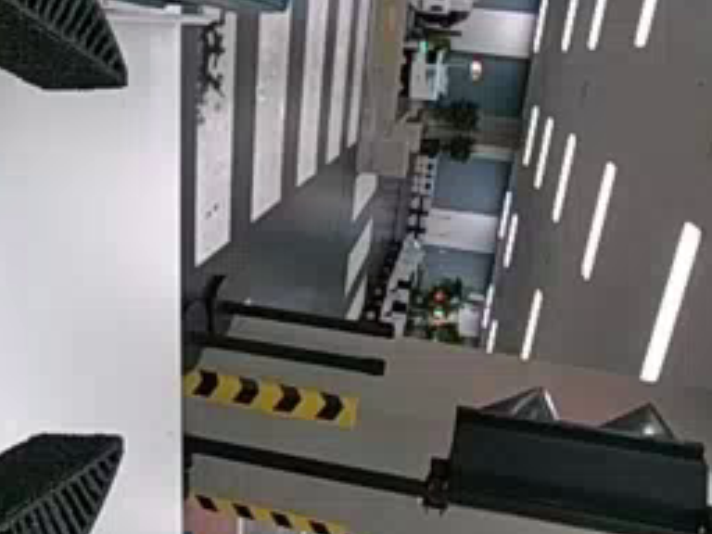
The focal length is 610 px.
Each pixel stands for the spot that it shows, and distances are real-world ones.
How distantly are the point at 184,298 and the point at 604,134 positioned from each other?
5601 mm

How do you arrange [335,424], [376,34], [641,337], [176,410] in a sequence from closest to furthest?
1. [176,410]
2. [335,424]
3. [641,337]
4. [376,34]

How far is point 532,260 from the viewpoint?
9.989 m

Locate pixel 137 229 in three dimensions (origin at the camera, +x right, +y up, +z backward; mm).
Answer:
(-214, 37, -587)

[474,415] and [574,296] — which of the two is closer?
[474,415]

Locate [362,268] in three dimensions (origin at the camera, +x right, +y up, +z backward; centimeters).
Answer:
(9.6, -1.8, -879.1)

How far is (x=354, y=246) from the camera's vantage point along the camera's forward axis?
7.526m

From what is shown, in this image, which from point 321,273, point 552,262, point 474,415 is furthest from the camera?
point 552,262

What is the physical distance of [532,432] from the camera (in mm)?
1785

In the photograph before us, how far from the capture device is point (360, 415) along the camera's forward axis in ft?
8.740

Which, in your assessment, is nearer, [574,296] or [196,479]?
[196,479]

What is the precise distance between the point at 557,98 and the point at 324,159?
21.668ft

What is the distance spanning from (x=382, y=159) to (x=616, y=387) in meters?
4.355

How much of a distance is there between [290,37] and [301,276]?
194.8 cm

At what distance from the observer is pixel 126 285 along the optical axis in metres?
0.583

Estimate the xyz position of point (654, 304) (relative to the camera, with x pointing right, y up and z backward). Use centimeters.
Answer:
(221.5, -27.8, -447.9)

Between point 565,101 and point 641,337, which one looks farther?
point 565,101

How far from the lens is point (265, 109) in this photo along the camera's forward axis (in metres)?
3.271

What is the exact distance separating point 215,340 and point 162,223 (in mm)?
2047

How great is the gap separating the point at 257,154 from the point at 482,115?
12.580 metres

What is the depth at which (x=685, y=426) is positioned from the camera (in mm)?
2723

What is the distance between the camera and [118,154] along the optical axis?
532 millimetres

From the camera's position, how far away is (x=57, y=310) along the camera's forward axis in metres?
0.478
